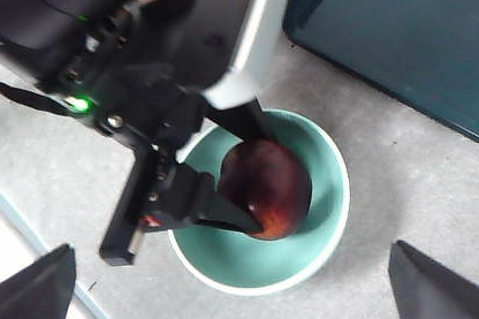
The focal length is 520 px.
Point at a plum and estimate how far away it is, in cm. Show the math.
Pixel: (265, 181)
Edges: (237, 144), (297, 228)
Size in pixels = √((297 − 237)² + (228 − 144)²) = 103 px
Actual size ≈ 6.3 cm
Distance = focal length × actual size / size in pixels = 520 × 6.3 / 103 = 31.8 cm
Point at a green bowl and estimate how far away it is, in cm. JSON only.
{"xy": [237, 263], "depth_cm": 33.9}
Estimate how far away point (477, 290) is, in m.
0.10
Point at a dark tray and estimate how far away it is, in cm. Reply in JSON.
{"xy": [455, 6], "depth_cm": 38.1}
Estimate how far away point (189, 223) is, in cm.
25.7
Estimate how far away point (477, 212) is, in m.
0.32
